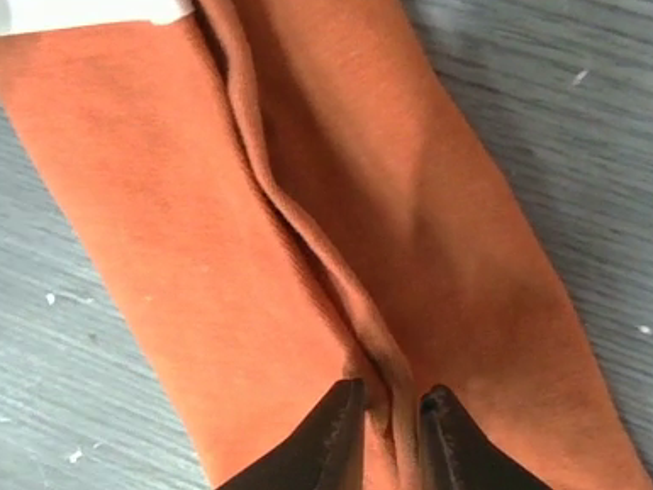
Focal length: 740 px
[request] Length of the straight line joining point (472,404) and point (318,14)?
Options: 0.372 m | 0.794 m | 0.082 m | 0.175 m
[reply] 0.082 m
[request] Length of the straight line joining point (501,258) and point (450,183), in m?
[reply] 0.018 m
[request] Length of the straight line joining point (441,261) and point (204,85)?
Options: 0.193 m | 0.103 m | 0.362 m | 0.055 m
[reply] 0.055 m
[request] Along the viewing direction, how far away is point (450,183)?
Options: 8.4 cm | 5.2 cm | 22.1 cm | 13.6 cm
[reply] 13.6 cm
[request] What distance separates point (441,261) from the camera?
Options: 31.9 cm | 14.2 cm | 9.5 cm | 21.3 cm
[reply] 14.2 cm
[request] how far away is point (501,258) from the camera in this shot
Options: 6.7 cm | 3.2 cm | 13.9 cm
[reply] 13.9 cm
